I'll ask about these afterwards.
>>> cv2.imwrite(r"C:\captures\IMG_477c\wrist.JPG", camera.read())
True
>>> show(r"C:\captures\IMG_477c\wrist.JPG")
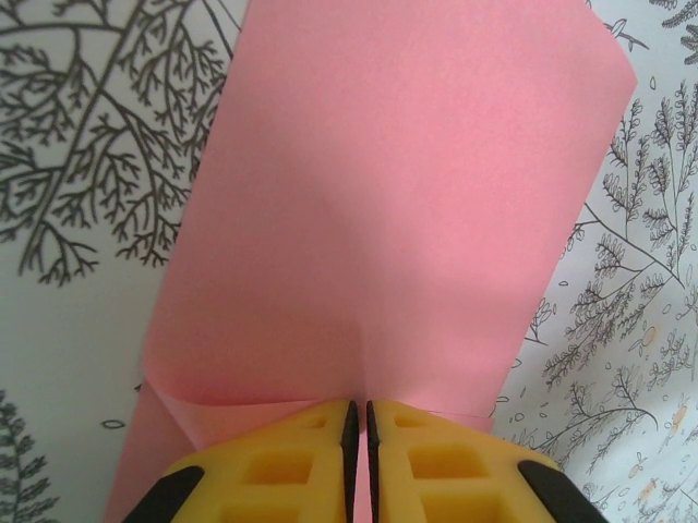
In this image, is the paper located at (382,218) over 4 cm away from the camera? yes
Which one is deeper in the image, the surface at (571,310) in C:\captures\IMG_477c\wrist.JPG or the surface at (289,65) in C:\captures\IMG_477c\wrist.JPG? the surface at (571,310) in C:\captures\IMG_477c\wrist.JPG
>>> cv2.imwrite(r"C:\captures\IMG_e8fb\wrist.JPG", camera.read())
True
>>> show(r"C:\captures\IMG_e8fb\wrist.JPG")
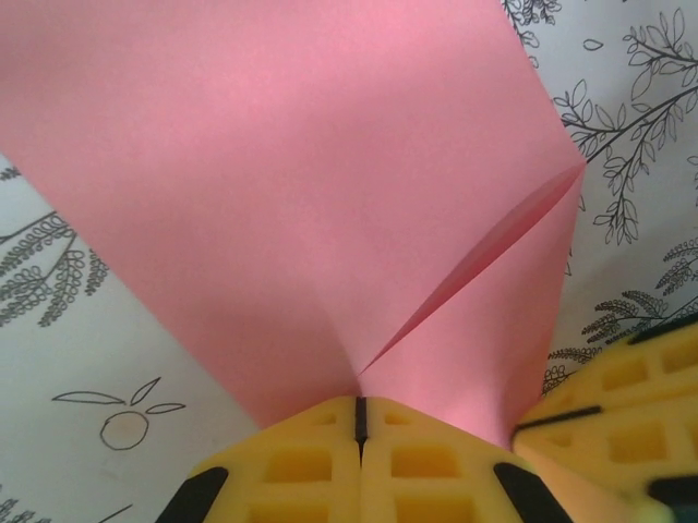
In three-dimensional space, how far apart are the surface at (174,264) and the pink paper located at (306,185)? 3 cm
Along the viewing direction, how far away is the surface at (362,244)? 9 cm
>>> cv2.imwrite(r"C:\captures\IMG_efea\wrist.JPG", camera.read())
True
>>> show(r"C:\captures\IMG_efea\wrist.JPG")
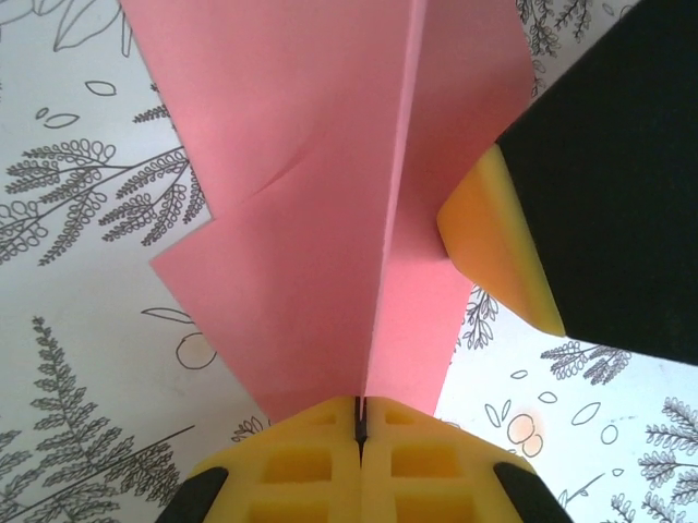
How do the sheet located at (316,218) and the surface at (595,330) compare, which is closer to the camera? the surface at (595,330)
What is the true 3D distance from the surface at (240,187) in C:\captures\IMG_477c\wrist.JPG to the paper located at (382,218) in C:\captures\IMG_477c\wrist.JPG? 3 cm
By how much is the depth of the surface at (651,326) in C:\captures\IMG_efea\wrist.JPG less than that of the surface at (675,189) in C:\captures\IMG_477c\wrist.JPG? 8 cm
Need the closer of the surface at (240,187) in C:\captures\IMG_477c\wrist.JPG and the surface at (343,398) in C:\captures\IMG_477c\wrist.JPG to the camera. the surface at (240,187) in C:\captures\IMG_477c\wrist.JPG
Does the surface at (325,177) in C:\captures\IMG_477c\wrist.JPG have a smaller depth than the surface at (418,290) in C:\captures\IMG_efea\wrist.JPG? yes
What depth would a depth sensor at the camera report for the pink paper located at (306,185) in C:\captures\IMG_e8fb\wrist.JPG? 9 cm
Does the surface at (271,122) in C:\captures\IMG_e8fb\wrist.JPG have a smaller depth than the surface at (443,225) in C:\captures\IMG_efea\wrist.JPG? yes
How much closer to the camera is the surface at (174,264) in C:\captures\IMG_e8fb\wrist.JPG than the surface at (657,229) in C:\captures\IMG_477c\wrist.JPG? 7 cm
